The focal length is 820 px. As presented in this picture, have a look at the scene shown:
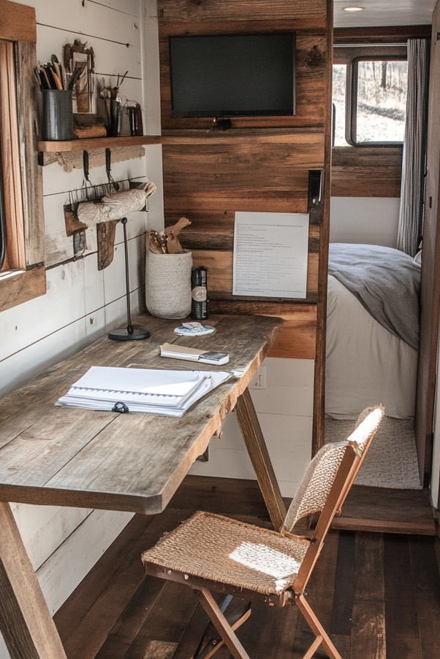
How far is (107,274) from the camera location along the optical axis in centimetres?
310

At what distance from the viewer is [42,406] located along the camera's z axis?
2221mm

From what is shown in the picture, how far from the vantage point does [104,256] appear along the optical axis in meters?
3.05

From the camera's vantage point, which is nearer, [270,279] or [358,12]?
[270,279]

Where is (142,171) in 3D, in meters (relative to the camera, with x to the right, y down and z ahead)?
(-0.32, -0.65, 3.43)

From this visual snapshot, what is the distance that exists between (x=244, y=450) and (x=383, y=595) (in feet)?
3.18

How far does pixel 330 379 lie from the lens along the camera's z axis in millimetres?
4490

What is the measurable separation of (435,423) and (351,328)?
1.12 meters

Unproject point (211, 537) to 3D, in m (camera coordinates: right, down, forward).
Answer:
(-0.02, 0.60, 2.33)

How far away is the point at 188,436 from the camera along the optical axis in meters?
1.99

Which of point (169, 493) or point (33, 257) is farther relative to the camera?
point (33, 257)

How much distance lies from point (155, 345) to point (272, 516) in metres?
0.95

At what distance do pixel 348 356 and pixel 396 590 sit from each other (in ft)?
5.81

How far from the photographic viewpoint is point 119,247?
10.5 feet

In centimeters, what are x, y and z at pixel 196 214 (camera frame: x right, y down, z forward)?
(-10, -48, 347)

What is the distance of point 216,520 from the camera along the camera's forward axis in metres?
2.44

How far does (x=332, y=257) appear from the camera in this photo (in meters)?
5.29

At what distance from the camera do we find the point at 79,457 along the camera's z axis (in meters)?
1.87

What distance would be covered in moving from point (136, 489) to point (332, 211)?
540 cm

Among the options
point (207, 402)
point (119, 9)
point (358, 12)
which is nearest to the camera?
point (207, 402)

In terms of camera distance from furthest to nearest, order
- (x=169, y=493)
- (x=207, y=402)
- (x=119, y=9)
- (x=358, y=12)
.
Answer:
(x=358, y=12) → (x=119, y=9) → (x=207, y=402) → (x=169, y=493)

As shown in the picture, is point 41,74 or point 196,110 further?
point 196,110

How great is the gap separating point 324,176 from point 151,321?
35.6 inches
